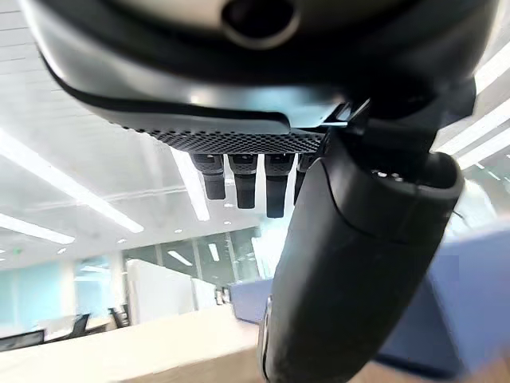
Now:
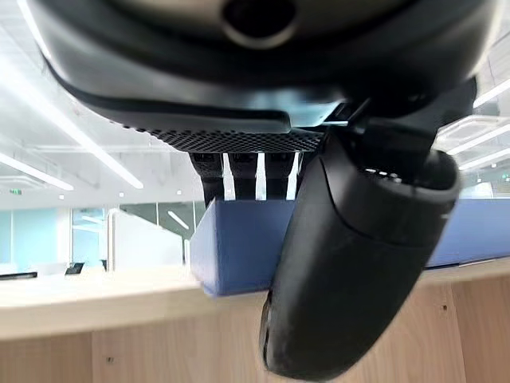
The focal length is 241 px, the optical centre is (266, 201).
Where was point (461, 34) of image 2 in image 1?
on the gripper
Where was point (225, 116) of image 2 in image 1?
on the gripper
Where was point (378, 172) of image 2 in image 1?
on the gripper
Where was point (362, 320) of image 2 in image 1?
on the gripper
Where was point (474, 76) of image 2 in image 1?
on the gripper
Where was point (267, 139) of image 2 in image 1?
on the gripper
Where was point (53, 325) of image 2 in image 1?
out of view
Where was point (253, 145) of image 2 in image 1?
on the gripper
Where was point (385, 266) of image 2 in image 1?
on the gripper
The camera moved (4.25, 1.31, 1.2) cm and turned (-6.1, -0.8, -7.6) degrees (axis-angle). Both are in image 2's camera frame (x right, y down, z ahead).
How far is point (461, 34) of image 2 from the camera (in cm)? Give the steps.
Match in image 1: it moves with the camera, so can't triangulate
Estimated depth ≈ 4.3 cm
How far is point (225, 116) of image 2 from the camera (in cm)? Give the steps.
Match in image 1: it moves with the camera, so can't triangulate
Estimated depth ≈ 5.8 cm
